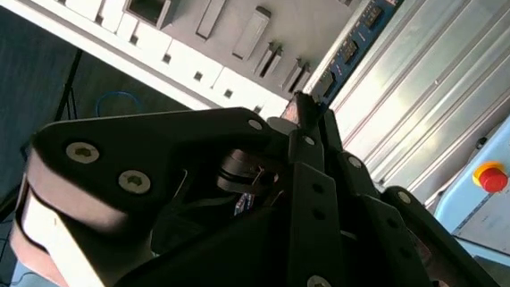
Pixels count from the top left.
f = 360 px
Operator: How much jaw opening does the red button require? [inches] Spell it out.
Robot: one inch
